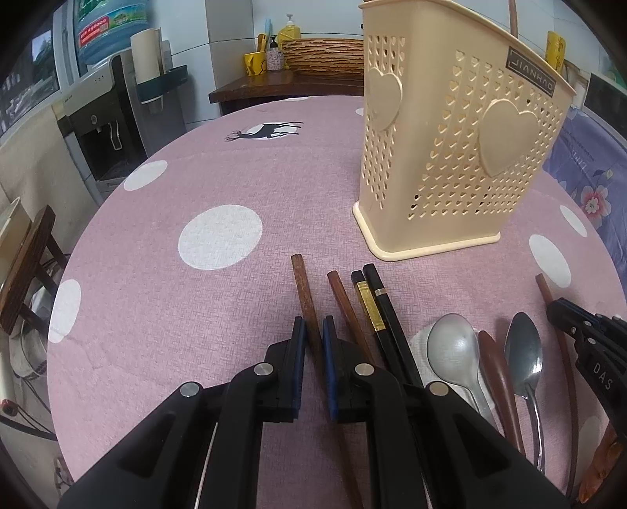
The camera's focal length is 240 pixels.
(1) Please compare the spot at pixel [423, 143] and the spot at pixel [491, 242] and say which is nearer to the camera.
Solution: The spot at pixel [423, 143].
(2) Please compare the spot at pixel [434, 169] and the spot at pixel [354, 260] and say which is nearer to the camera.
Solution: The spot at pixel [434, 169].
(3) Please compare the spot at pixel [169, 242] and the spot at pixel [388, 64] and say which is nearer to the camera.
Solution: The spot at pixel [388, 64].
